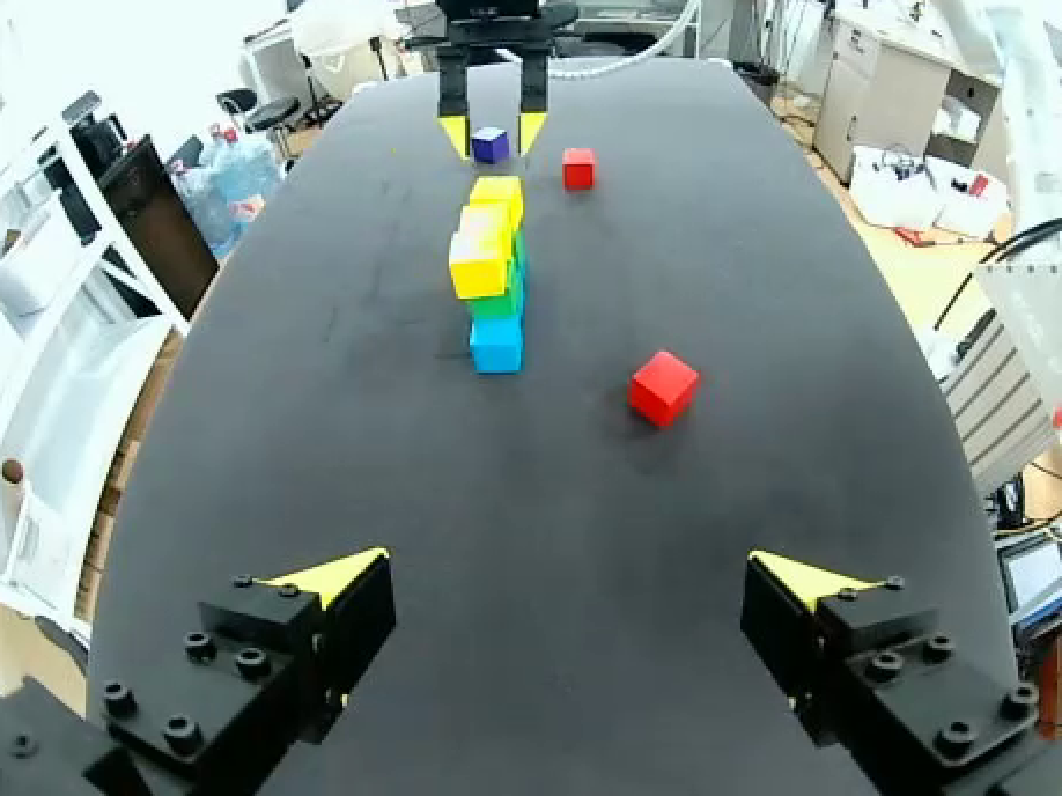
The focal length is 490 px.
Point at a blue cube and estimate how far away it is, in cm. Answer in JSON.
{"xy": [489, 139], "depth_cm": 48.8}
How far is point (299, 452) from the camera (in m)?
0.30
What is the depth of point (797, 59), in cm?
205.8
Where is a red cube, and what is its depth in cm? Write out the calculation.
Pixel: (665, 382)
Edge pixels: (640, 413), (682, 364)
Span in the image = √((682 - 640)² + (413 - 364)²) = 65 px
Physical span ≈ 4.1 cm
Depth = focal length · physical span / span in the image = 490 · 4.1 / 65 = 30.9 cm
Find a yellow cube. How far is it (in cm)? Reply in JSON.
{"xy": [493, 190], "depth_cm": 32.1}
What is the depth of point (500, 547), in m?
0.27
